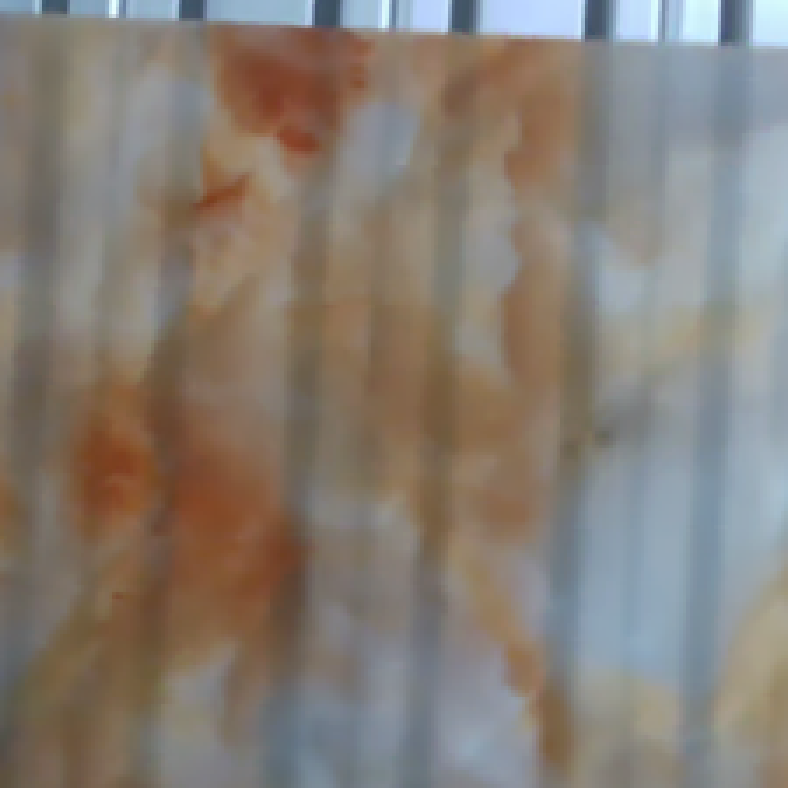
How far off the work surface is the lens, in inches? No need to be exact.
Approximately 18 inches
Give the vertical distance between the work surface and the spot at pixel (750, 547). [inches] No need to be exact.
Approximately 0 inches
